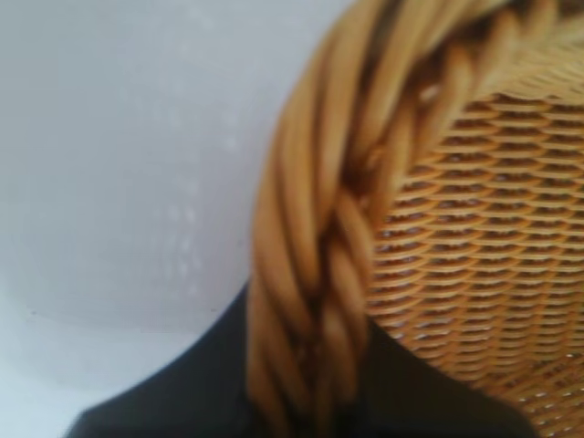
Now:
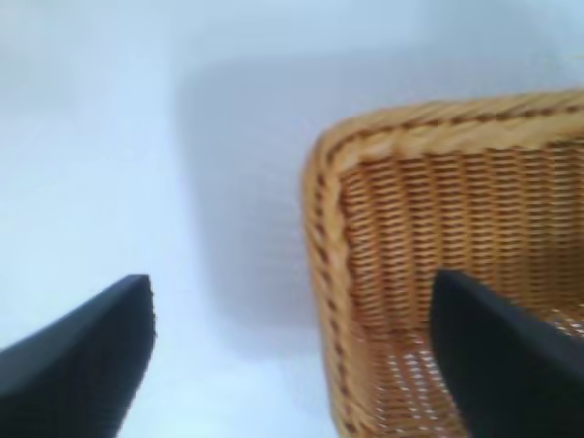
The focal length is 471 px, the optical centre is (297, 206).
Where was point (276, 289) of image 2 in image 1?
[160, 281]
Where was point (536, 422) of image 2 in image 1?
on the gripper
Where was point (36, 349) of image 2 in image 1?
on the gripper
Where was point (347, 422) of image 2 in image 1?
out of view
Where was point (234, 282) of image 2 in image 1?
[73, 263]
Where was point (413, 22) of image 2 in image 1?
out of view
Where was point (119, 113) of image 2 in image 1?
out of view
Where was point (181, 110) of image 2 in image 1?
out of view
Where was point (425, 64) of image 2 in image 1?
out of view
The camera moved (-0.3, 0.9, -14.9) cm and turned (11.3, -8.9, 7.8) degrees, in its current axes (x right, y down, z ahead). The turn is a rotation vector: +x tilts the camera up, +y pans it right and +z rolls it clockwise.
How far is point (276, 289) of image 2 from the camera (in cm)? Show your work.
Match in image 1: (160, 281)
Lens distortion: small
Corrected for the turn = (160, 281) rotated by (-11.3, 8.9, -7.8) degrees = (249, 390)
Shift in y = 390 − 289 = 101 px
Pixels from centre = 390 − 206 = 184 px
Depth = (focal length × move down − pixels from centre × move ahead) / shift = (471 × 0.9 − 184 × (-14.9)) / 101 = (423.9 − (-2741.6)) / 101 = 3165.5 / 101 = 31.3 cm
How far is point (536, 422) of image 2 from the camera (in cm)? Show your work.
Match in image 1: it moves with the camera, so can't triangulate
Estimated depth ≈ 7.7 cm
